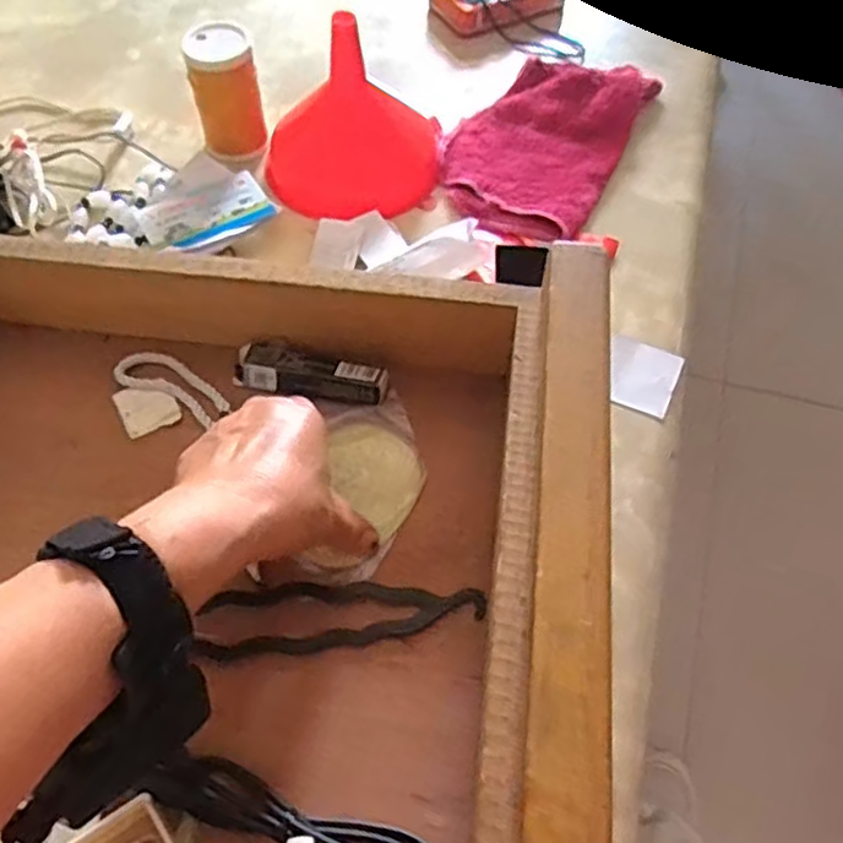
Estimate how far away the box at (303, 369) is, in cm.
47.8
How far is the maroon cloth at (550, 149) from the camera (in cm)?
62.2
